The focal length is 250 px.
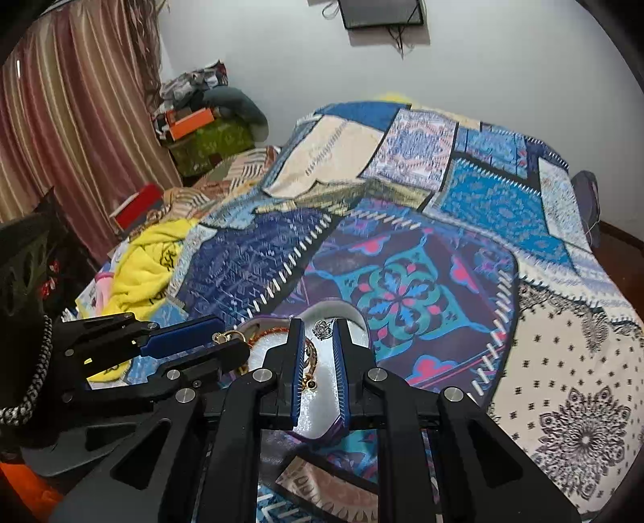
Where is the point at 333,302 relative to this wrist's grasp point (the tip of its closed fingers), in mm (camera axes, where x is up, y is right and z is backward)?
(10, 13, -51)

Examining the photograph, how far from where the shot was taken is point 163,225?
1.551 ft

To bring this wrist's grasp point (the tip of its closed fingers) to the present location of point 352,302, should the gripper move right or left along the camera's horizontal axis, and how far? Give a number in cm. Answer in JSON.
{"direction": "right", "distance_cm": 3.1}

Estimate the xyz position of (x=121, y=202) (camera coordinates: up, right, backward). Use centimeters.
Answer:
(44.3, -135.1, -131.8)

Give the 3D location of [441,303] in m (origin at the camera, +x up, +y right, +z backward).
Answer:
(-0.030, 0.102, -0.178)

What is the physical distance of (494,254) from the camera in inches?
8.02

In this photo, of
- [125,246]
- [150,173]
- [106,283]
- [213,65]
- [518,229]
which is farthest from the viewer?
[150,173]

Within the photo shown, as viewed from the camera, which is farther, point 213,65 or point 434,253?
point 213,65

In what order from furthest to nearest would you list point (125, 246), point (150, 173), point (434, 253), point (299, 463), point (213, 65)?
point (150, 173) → point (213, 65) → point (125, 246) → point (434, 253) → point (299, 463)

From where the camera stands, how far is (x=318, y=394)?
0.139 m

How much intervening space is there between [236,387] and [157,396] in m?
0.047

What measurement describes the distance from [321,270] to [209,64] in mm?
1814

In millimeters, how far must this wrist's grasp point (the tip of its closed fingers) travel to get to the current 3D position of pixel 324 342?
42

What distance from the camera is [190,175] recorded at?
1.540 metres

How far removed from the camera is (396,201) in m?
0.301

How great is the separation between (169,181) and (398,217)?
1.812 metres

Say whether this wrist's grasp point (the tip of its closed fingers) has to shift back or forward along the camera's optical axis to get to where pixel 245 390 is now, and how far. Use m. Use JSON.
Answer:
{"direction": "back", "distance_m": 0.060}

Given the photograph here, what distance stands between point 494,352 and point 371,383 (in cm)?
14.3

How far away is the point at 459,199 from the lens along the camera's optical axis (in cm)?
37.0

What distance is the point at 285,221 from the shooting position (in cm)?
28.8

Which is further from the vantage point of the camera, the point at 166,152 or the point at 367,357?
the point at 166,152

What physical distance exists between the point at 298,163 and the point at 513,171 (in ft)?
1.628

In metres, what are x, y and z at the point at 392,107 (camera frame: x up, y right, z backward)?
(0.447, 0.222, -0.573)

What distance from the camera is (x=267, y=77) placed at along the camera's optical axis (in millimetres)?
1236

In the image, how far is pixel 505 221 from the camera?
31.7 centimetres

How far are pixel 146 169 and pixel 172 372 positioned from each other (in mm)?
1873

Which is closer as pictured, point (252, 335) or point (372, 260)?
point (252, 335)
